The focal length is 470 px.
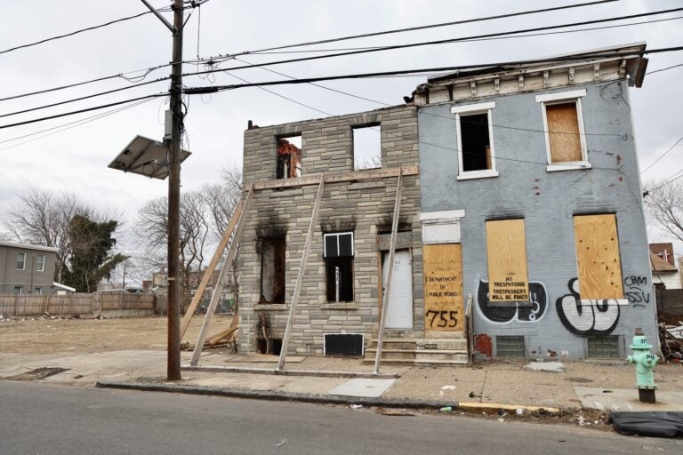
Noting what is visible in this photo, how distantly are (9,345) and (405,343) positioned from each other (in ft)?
45.4

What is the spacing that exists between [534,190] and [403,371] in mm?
5411

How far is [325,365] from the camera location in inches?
422

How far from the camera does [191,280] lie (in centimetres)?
5997

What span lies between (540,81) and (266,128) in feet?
24.6

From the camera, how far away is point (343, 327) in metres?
12.1

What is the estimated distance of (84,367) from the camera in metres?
11.3

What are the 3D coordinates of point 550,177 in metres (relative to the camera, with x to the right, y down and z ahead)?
(5.07, -1.22, 11.31)

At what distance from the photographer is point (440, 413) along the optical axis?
6.95m

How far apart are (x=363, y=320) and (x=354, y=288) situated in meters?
0.86

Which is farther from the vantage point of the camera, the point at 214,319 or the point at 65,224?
the point at 65,224

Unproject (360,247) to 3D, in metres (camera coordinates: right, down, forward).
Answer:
(0.50, 0.53, 12.32)

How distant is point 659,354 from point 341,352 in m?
7.17

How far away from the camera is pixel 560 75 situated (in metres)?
11.5

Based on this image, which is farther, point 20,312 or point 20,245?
point 20,245

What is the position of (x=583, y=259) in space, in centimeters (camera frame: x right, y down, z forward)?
(561, 75, 1082)

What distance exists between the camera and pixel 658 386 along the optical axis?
8.02m

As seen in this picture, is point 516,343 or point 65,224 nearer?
point 516,343

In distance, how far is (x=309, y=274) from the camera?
12680 millimetres

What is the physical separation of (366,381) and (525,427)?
3.42 m

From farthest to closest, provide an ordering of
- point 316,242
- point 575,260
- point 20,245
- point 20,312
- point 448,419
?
1. point 20,245
2. point 20,312
3. point 316,242
4. point 575,260
5. point 448,419

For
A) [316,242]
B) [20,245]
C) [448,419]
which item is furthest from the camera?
[20,245]

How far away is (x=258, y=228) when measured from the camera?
1337 cm
